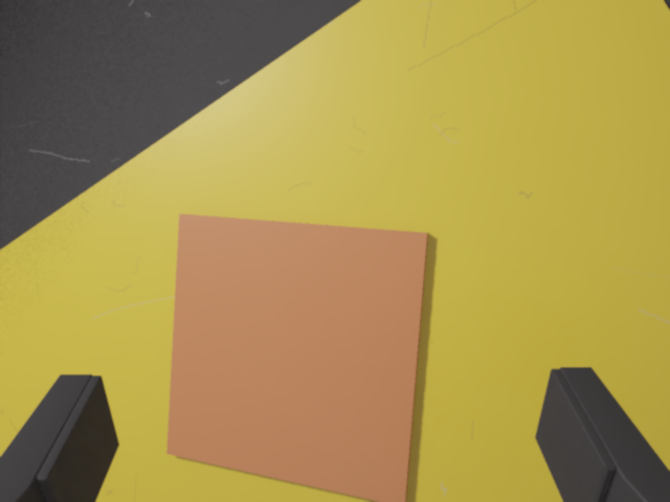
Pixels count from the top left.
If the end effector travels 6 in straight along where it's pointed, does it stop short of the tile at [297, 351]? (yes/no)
no
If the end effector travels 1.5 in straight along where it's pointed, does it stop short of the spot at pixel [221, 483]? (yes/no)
yes
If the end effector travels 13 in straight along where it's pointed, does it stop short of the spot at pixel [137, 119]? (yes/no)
no
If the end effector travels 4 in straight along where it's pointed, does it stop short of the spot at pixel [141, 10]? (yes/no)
yes
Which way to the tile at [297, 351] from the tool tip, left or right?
left
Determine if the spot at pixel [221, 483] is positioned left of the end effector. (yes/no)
yes
